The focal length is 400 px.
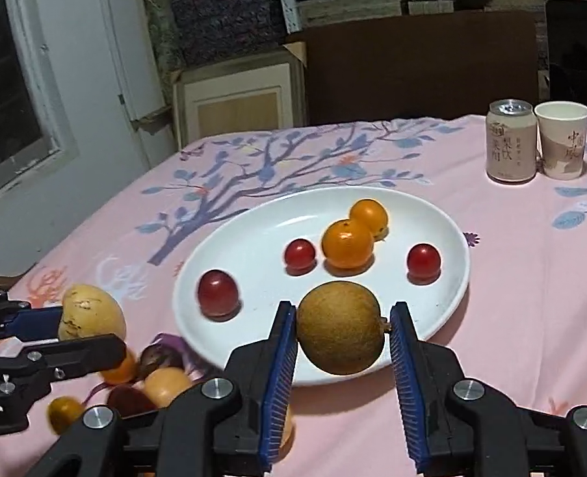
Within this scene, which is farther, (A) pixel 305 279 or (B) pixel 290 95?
(B) pixel 290 95

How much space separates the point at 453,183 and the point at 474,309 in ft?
0.719

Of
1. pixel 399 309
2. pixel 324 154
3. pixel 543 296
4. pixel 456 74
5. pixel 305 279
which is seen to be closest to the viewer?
pixel 399 309

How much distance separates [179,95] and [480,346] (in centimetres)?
167.4

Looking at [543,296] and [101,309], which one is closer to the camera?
[101,309]

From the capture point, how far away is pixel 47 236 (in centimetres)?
129.6

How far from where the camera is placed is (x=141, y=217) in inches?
22.74

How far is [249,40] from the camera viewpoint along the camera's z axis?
1.528 m

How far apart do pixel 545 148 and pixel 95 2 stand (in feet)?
5.425

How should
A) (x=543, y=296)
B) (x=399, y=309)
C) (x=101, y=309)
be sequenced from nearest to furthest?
(x=399, y=309), (x=101, y=309), (x=543, y=296)

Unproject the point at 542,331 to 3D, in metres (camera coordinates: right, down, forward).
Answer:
(0.179, 0.072, 0.246)

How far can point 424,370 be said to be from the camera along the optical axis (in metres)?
0.087

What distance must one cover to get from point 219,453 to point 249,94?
1.540 metres

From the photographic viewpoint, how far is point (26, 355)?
0.458ft

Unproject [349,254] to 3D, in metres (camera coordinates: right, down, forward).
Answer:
(0.048, 0.014, 0.345)

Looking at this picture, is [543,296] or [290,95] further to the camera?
[290,95]

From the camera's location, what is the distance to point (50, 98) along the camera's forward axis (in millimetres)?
1263

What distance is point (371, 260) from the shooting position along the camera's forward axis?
1.206 feet

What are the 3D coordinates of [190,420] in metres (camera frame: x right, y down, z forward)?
(-0.021, 0.037, 0.073)

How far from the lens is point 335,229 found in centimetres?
35.4

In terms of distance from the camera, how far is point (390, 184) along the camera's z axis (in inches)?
19.24

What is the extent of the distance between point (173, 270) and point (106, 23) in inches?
56.28

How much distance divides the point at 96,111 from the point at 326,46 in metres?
0.941
